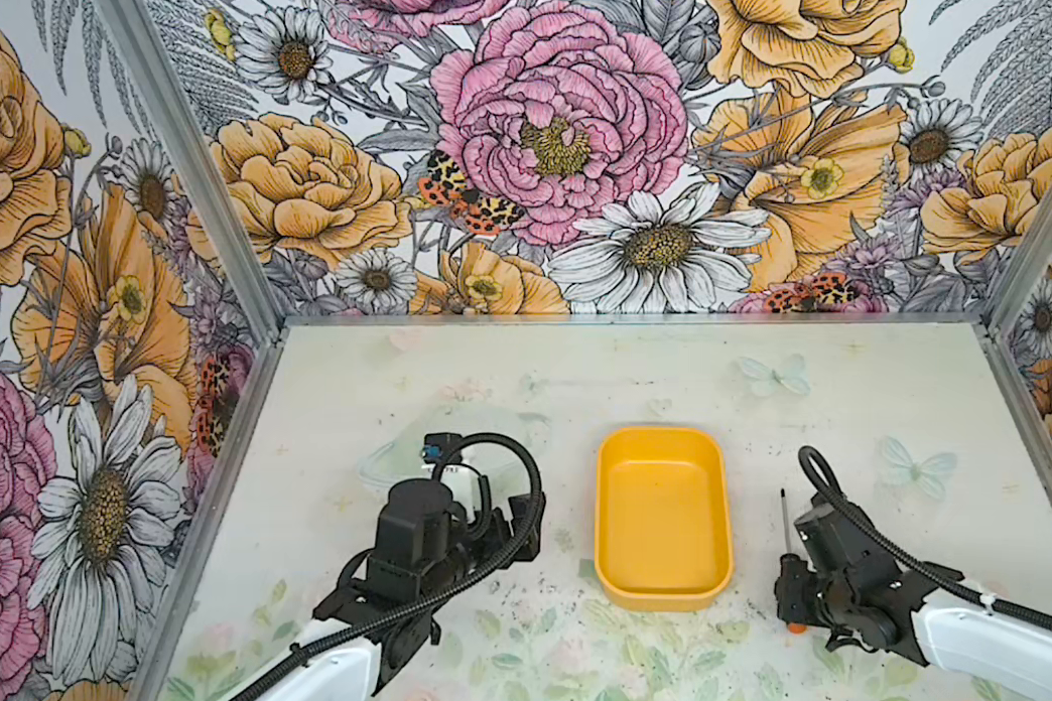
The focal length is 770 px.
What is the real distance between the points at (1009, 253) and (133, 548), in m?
1.291
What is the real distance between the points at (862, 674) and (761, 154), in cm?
68.1
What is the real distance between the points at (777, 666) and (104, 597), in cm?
77.0
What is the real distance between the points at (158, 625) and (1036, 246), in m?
1.327
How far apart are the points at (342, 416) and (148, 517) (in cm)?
27.4
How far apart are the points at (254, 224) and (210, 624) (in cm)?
57.1
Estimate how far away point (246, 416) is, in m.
1.181
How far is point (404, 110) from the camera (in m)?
1.001
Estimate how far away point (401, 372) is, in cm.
117.2
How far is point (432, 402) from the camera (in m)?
1.136
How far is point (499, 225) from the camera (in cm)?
114.0
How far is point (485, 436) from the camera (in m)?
0.722
